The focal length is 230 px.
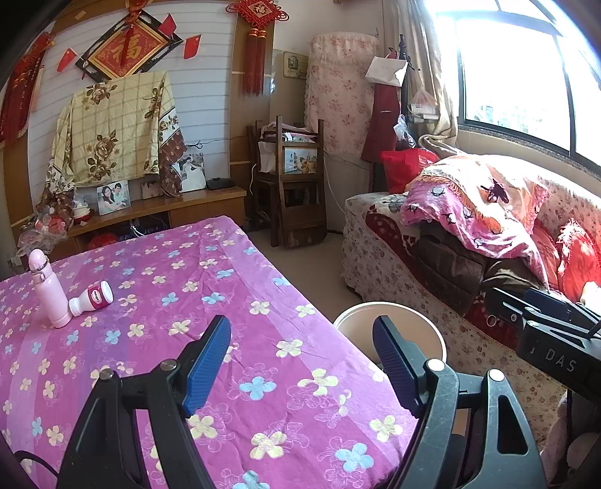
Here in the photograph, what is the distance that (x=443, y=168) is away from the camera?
0.716 meters

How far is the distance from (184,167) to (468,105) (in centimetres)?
226.5

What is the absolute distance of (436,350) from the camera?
42.8 centimetres

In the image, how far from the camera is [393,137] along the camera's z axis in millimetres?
1195

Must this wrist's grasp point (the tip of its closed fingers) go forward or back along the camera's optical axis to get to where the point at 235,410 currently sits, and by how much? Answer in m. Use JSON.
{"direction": "forward", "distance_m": 0.097}

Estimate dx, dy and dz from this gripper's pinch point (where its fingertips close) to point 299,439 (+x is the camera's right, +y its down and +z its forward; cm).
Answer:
(-0.1, 16.5, 6.8)

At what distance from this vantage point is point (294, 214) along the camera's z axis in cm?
154.9

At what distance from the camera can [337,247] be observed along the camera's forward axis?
1.693m

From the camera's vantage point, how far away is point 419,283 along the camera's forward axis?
29.01 inches

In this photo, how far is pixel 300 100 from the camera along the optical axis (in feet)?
5.724

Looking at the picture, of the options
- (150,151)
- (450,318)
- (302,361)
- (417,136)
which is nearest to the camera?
(302,361)

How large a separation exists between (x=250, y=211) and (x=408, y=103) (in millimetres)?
1517

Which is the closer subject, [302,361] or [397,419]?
[397,419]

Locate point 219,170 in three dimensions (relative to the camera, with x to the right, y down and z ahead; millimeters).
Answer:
(-642, -701, 1668)

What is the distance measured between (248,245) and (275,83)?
68.35 inches

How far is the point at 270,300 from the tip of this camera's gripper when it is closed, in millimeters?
303

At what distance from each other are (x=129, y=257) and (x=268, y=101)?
1.702 m

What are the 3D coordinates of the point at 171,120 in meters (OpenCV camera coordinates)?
(-0.858, -0.925, 1.163)

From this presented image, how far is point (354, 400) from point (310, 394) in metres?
0.056

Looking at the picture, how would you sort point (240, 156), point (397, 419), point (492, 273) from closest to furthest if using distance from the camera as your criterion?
point (397, 419) → point (492, 273) → point (240, 156)

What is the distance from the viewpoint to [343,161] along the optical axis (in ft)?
5.396

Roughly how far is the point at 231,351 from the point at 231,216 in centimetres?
137.2

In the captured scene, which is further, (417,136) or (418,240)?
(417,136)

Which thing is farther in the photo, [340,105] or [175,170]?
[340,105]

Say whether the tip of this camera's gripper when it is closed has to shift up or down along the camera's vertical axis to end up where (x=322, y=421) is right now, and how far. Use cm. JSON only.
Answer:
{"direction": "down", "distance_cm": 15.5}

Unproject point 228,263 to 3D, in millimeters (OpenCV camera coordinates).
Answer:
(-174, 13, 543)

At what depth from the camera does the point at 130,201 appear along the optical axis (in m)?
1.338
